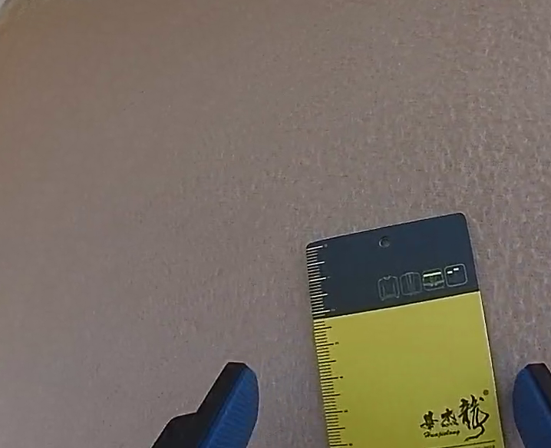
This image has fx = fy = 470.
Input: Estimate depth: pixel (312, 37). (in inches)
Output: Roughly 7.0 in from the viewpoint.
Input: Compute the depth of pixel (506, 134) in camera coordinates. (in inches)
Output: That's 5.1 in.
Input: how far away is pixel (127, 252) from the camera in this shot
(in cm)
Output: Pixel (127, 252) sits about 18.9 cm away.
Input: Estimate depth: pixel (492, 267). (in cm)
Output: 12.1 cm.
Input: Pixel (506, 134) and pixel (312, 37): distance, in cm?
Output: My estimate is 8.7 cm.
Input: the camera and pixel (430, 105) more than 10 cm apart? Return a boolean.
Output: true
